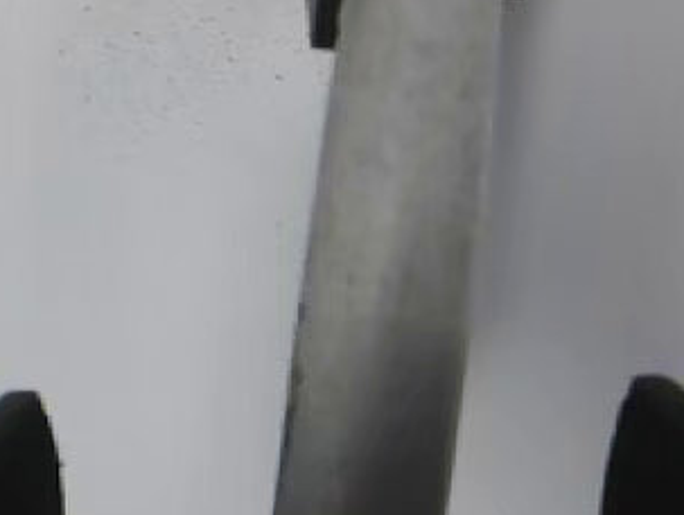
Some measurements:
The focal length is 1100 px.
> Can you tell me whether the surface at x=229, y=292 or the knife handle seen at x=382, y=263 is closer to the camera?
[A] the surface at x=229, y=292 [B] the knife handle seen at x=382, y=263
B
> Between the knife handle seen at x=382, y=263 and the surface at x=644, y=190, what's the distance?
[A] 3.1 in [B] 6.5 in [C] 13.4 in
B
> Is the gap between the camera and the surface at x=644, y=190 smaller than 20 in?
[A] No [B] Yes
B
